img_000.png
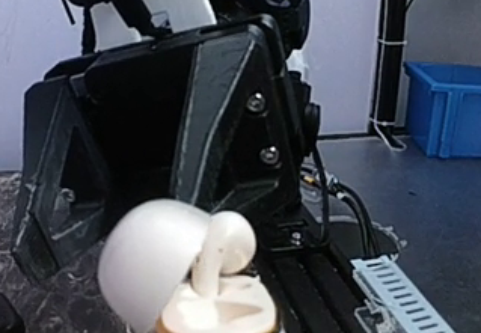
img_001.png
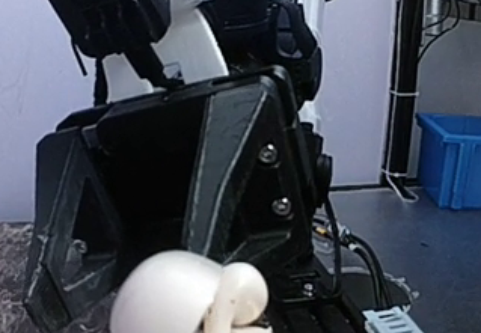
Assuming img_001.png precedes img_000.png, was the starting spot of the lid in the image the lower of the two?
yes
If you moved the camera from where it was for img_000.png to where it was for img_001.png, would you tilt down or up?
up
